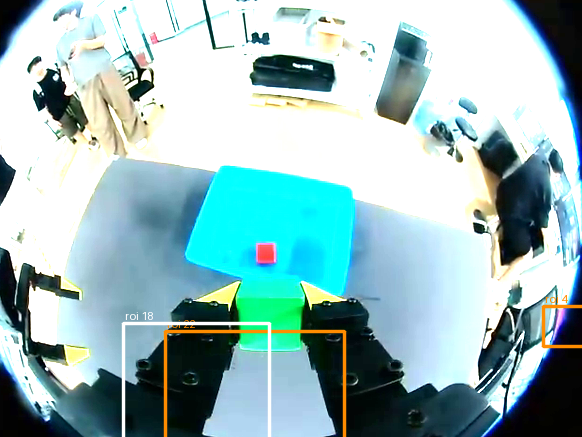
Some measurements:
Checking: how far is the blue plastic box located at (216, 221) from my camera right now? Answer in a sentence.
The blue plastic box located at (216, 221) has a depth from the camera of 13 inches.
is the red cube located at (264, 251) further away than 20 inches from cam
No
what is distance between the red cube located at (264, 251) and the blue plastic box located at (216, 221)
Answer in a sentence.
A string stretched from the red cube located at (264, 251) to the blue plastic box located at (216, 221) would measure 4 inches.
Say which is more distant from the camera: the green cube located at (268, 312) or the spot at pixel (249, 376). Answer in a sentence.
When the green cube located at (268, 312) and the spot at pixel (249, 376) are compared by camera distance, the farther is the spot at pixel (249, 376).
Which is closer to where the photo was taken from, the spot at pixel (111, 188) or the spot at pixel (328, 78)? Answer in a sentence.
The nearer to the camera, of the spot at pixel (111, 188) and the spot at pixel (328, 78), is the spot at pixel (111, 188).
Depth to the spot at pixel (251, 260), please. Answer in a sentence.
The photo places the spot at pixel (251, 260) at a depth of 13 inches.
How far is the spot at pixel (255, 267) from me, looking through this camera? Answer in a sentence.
From the viewpoint of this photo, the spot at pixel (255, 267) is 13 inches away.
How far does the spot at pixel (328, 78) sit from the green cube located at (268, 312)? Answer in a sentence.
distance from the green cube located at (268, 312) to the spot at pixel (328, 78) is roughly 68 inches
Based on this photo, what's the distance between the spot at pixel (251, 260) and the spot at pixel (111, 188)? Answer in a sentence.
From the spot at pixel (251, 260) to the spot at pixel (111, 188) it is 18 inches.
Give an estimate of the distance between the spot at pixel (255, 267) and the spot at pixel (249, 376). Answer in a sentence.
A string stretched from the spot at pixel (255, 267) to the spot at pixel (249, 376) would measure 8 inches.
